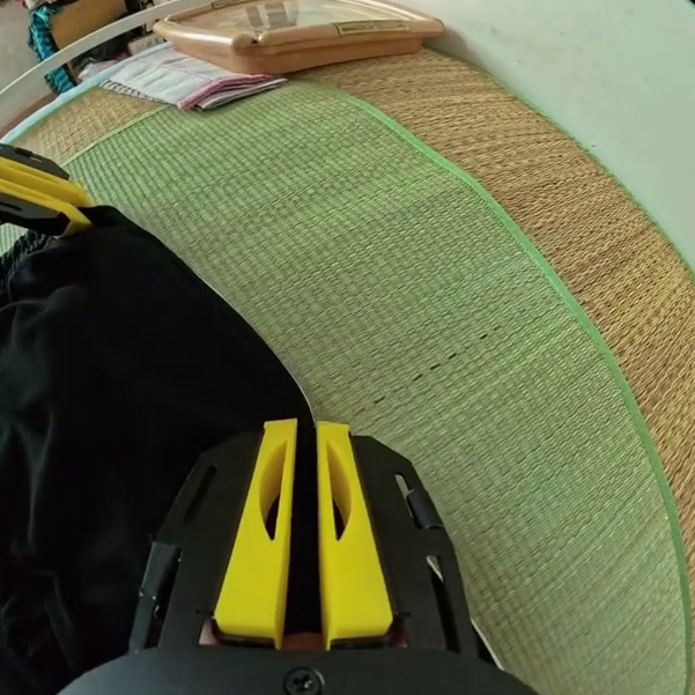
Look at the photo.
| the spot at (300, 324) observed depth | 21 centimeters |
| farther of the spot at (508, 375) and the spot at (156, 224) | The spot at (156, 224) |
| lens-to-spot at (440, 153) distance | 30 centimeters |
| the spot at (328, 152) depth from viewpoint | 28 centimeters |
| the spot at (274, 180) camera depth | 27 centimeters |
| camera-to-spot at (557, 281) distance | 25 centimeters |
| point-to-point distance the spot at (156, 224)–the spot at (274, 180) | 11 centimeters |
